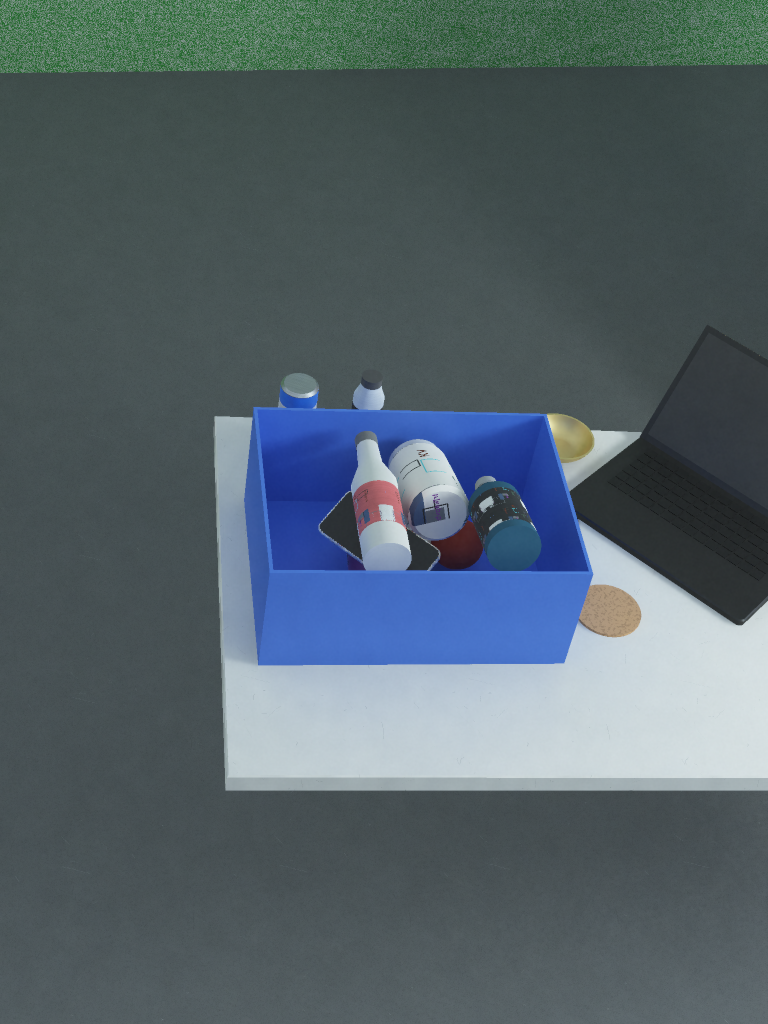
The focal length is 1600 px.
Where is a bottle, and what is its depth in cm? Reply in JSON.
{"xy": [503, 525], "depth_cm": 196.1}
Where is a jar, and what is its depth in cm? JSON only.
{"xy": [428, 490], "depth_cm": 203.9}
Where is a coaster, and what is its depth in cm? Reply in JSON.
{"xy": [610, 611], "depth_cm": 216.0}
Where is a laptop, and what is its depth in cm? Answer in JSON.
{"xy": [696, 481], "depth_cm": 236.3}
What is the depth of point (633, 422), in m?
3.640
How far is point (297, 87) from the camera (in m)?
4.510
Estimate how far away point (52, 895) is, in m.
2.575
